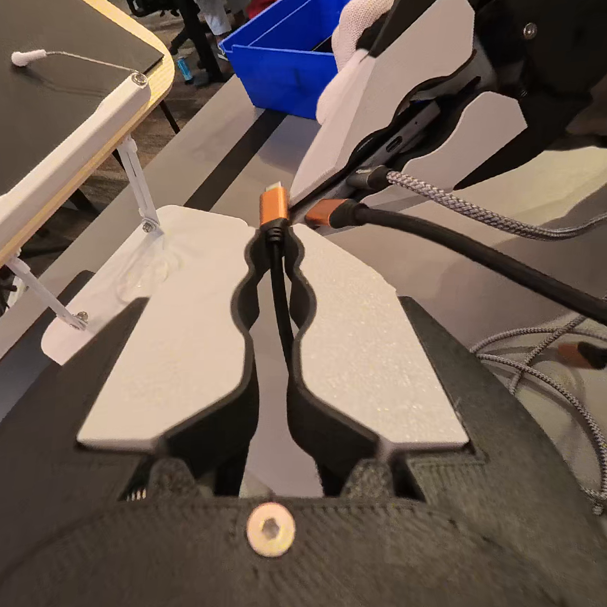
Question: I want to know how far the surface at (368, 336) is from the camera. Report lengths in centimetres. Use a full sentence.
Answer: The estimated depth of the surface at (368, 336) from the camera is 8.5 centimeters.

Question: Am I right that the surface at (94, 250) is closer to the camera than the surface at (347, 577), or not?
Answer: nope

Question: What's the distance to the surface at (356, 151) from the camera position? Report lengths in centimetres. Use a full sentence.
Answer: Relative to the camera, the surface at (356, 151) sits at a depth of 14.5 centimeters.

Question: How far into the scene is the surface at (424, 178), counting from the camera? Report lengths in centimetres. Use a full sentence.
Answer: In camera coordinates, the surface at (424, 178) has a depth of 15.7 centimeters.

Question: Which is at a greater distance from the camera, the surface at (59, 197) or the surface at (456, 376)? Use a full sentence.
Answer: Between the surface at (456, 376) and the surface at (59, 197), the one that lies farther from the camera is the surface at (59, 197).

